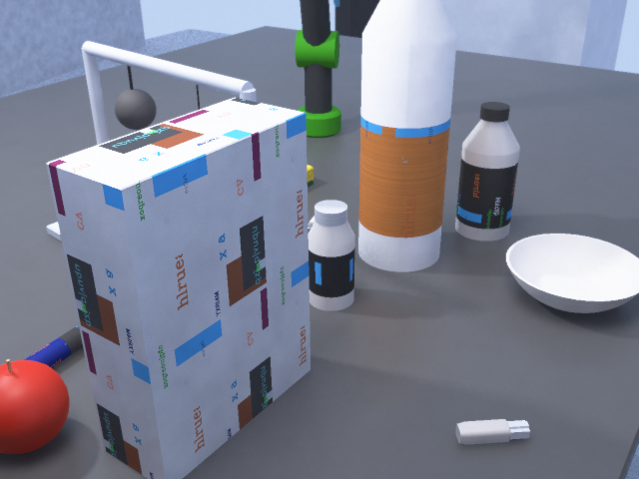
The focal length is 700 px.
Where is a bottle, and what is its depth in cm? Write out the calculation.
Pixel: (331, 257)
Edges: (331, 200), (331, 310)
Size in pixels = 310 - 200 = 110 px
Actual size ≈ 10.5 cm
Distance from the camera = focal length · actual size / size in pixels = 700 · 10.5 / 110 = 66.8 cm
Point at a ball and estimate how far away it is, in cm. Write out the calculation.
Pixel: (135, 109)
Edges: (115, 109), (156, 109)
Size in pixels = 156 - 115 = 41 px
Actual size ≈ 4.1 cm
Distance from the camera = focal length · actual size / size in pixels = 700 · 4.1 / 41 = 70.0 cm
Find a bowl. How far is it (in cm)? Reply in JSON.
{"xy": [574, 271], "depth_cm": 71.4}
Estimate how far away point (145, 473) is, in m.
0.48
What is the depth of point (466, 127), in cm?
113.6
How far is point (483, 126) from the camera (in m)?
0.75
